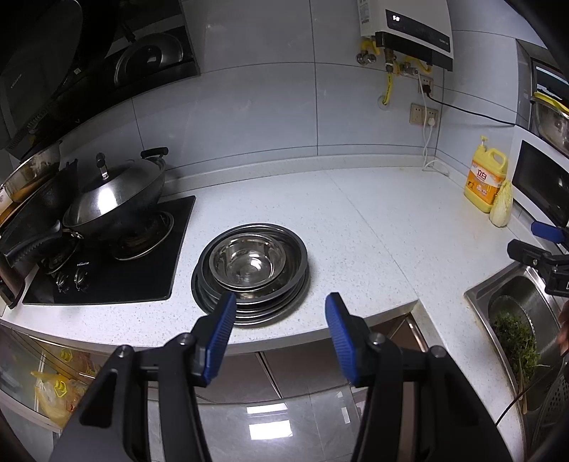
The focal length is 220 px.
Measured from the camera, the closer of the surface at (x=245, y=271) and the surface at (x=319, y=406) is the surface at (x=245, y=271).
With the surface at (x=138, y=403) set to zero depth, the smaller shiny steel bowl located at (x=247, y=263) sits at 0.366 m.
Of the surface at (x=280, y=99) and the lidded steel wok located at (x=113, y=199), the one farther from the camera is the surface at (x=280, y=99).
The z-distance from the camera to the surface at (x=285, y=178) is 0.726 m.
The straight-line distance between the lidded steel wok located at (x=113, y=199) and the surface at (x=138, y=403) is 0.458 m.
